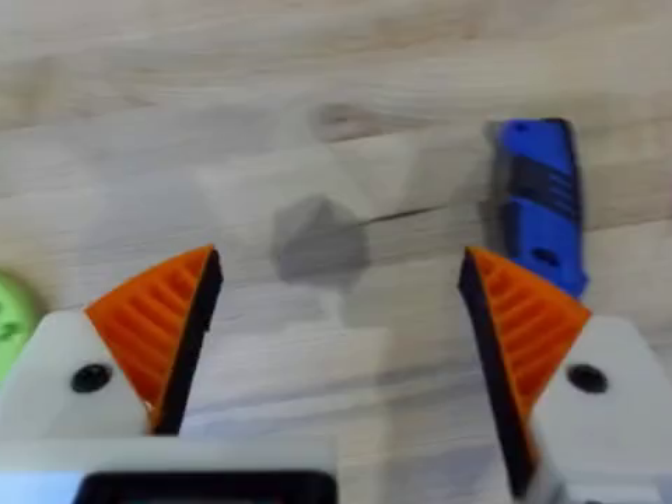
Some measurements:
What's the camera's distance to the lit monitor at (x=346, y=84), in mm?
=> I can't find the lit monitor in this picture.
Depth to the spot at pixel (x=207, y=378), please. Measure in mm.
=> about 377mm
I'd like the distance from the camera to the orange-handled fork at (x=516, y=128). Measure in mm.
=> This photo doesn't show any orange-handled fork.
Using depth, how far is the spot at pixel (x=182, y=38) from the utility knife at (x=536, y=196), in mm?
=> about 270mm
